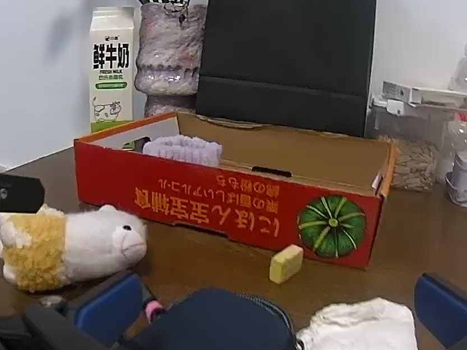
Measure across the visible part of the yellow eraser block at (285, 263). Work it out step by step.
Physical span ≈ 3.5 cm
Edge pixels: (268, 275), (303, 253)
Span in pixels = √((303 - 268)² + (275 - 253)²) = 41 px
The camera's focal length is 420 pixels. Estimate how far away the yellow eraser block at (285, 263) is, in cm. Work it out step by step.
Distance = focal length · physical span / span in pixels = 420 · 3.5 / 41 = 35.9 cm
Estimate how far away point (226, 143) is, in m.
0.611
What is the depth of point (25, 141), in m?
0.906
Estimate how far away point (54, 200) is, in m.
0.438
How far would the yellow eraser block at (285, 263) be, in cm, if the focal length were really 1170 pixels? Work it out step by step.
Distance = focal length · physical span / span in pixels = 1170 · 3.5 / 41 = 99.9 cm
